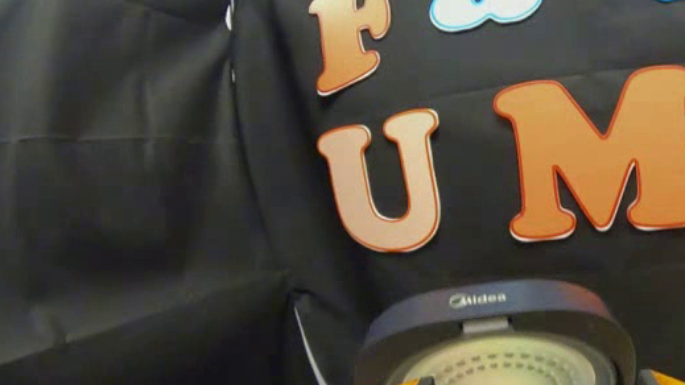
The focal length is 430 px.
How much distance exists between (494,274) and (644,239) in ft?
0.935

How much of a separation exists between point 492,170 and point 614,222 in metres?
0.238

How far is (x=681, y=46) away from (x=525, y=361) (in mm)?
624

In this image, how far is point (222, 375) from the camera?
864mm

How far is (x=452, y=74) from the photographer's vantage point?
756 millimetres

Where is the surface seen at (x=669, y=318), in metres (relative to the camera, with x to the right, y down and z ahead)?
(0.527, 0.254, 0.519)

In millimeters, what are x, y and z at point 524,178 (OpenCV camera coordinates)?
(306, -28, 664)

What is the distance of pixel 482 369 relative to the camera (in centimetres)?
29.7

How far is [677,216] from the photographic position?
502 millimetres

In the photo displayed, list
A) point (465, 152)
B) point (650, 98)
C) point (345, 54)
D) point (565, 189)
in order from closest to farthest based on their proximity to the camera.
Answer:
1. point (650, 98)
2. point (565, 189)
3. point (465, 152)
4. point (345, 54)

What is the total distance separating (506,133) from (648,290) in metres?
0.404

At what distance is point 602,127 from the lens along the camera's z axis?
57.6cm

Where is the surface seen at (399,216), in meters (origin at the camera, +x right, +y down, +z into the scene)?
(0.114, 0.056, 0.845)

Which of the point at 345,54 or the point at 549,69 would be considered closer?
the point at 549,69

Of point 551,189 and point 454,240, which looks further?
point 454,240

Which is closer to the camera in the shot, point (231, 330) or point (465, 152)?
point (465, 152)

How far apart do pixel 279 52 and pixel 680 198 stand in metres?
1.012

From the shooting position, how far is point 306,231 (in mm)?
1072

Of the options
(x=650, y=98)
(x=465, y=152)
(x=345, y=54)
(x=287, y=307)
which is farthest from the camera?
(x=287, y=307)

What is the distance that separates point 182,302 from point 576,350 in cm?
80.0

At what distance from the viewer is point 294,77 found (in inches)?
40.54

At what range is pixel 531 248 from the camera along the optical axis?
671mm

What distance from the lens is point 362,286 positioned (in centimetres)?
101.1
